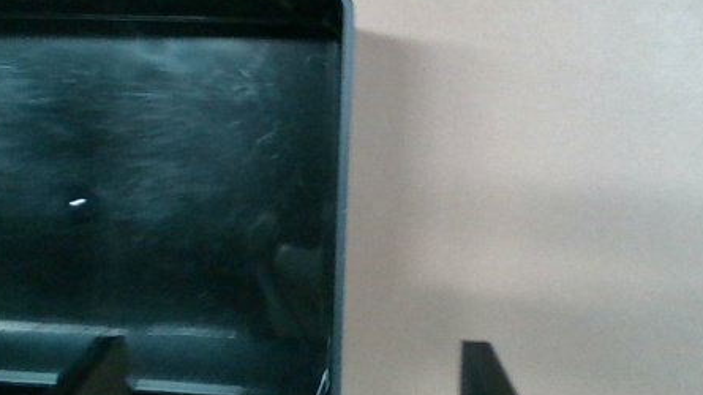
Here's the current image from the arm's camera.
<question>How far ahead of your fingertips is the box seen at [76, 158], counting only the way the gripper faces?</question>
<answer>200 millimeters</answer>
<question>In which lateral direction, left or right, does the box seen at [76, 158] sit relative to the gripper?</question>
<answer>Left</answer>
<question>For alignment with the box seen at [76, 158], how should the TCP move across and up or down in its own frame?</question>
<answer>141 millimeters to the left, 24 millimeters up</answer>
